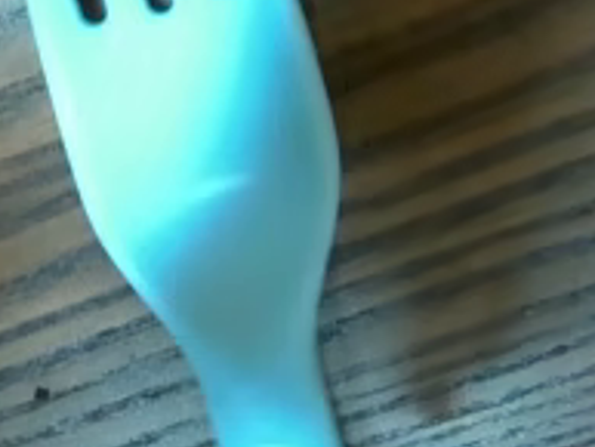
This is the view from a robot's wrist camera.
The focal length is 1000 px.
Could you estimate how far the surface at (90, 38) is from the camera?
Roughly 9.2 centimetres.
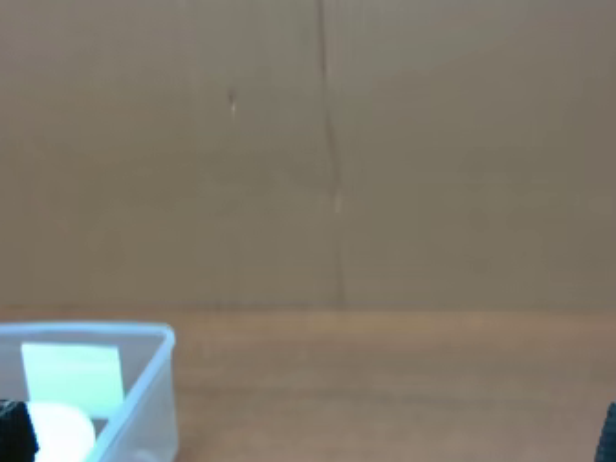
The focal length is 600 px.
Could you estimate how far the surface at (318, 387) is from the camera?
Roughly 53.3 centimetres.
